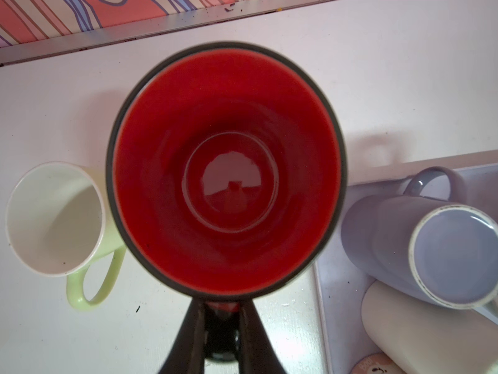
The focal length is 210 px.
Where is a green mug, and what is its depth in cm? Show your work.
Position in the image: (55, 220)
Endpoints: (17, 184), (118, 274)
Apparent size = √((118 - 17)² + (274 - 184)²) = 135 px
Real size ≈ 11.6 cm
Distance = focal length · real size / apparent size = 210 · 11.6 / 135 = 18.0 cm
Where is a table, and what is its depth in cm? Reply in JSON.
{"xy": [404, 81], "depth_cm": 25.7}
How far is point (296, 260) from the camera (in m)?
0.076
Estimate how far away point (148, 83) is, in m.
0.078
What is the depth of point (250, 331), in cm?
6.5
